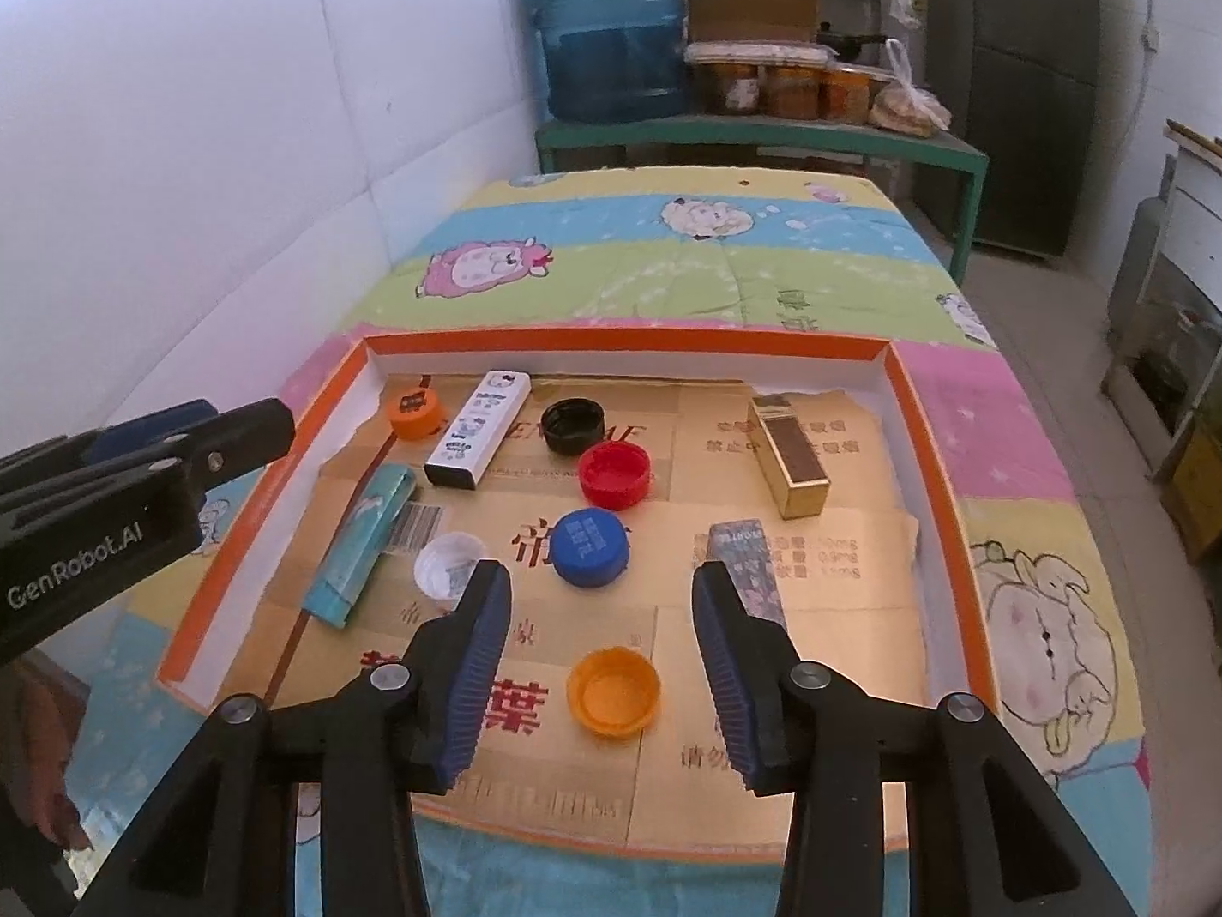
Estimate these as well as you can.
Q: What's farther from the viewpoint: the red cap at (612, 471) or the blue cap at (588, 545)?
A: My answer is the red cap.
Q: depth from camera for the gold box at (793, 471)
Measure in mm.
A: About 201 mm from the camera.
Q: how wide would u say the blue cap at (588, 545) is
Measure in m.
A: The blue cap at (588, 545): about 0.029 m.
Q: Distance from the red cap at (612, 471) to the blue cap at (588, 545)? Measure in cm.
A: Estimated: 4.6 cm.
